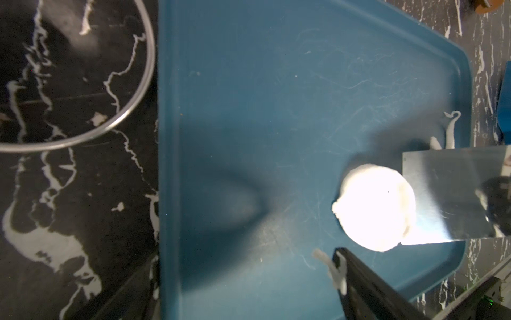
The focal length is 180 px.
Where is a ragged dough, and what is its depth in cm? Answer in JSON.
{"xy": [373, 208], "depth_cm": 14.9}
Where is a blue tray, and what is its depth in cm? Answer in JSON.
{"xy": [302, 89], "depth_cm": 13.1}
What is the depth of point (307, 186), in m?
0.134
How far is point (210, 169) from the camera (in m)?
0.105
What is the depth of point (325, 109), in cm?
14.0
